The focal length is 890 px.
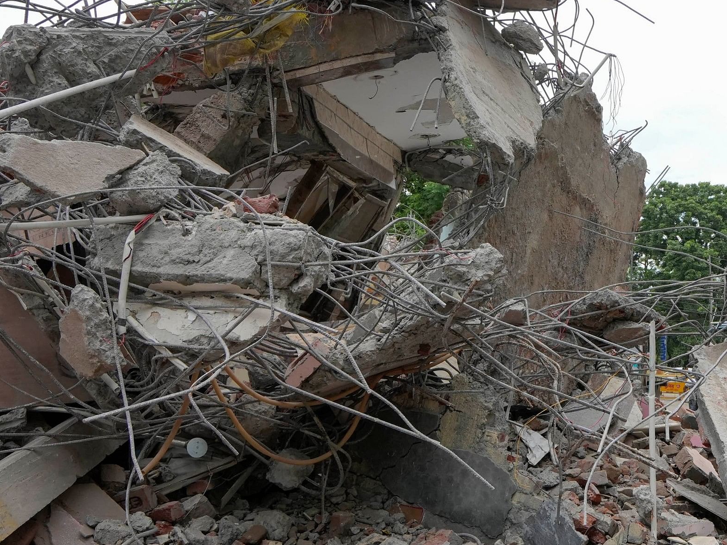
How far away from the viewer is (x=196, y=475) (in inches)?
172

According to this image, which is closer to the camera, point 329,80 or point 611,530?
point 611,530

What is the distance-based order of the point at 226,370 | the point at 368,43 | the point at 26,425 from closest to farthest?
1. the point at 226,370
2. the point at 26,425
3. the point at 368,43

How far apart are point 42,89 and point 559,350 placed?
9.82 feet

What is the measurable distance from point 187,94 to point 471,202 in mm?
1955

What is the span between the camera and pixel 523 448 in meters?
4.86

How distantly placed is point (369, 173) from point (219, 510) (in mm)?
2878

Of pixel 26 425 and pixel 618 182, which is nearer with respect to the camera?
pixel 26 425

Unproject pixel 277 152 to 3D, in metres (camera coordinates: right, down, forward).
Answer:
(-0.49, -0.73, 5.59)

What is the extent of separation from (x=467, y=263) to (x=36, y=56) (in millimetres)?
2473

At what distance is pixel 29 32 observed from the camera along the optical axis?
15.6 feet

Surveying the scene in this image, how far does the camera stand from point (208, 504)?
4.25 metres

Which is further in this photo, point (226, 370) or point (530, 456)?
point (530, 456)

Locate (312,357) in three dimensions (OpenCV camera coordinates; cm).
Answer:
(-19, 35, 377)

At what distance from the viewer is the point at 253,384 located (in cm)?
402

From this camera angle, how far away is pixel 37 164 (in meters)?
3.98

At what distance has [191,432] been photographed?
4394mm

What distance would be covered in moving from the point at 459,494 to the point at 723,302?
1.92 meters

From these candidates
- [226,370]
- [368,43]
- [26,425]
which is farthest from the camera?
[368,43]

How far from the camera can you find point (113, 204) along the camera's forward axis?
4072 mm

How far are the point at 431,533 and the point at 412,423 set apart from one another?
2.05ft

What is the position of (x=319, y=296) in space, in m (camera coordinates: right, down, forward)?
(-0.20, 0.13, 4.76)

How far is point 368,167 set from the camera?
6445 millimetres
